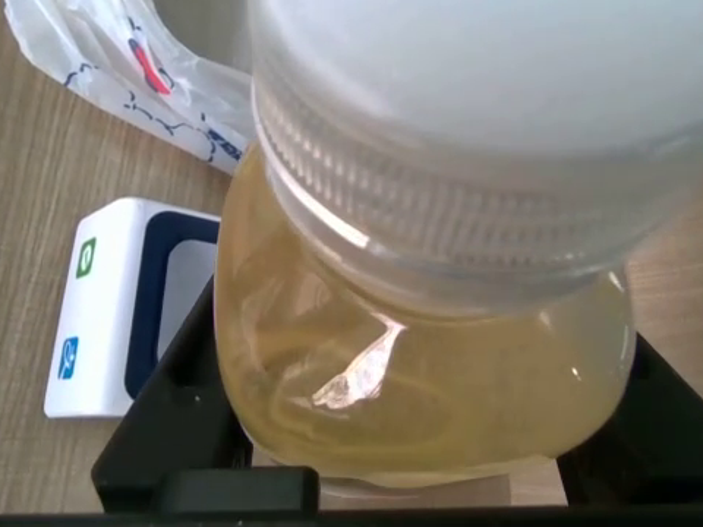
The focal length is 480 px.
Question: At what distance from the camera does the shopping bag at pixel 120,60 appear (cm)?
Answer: Around 24.7 cm.

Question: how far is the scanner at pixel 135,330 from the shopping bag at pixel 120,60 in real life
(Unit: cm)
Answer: The distance is about 14.9 cm.

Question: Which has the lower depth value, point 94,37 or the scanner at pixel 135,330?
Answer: The scanner at pixel 135,330 is closest.

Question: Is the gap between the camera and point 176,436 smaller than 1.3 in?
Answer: no

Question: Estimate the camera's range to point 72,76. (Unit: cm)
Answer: Around 23.8 cm.

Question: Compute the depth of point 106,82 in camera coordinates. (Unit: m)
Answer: The depth is 0.241 m.

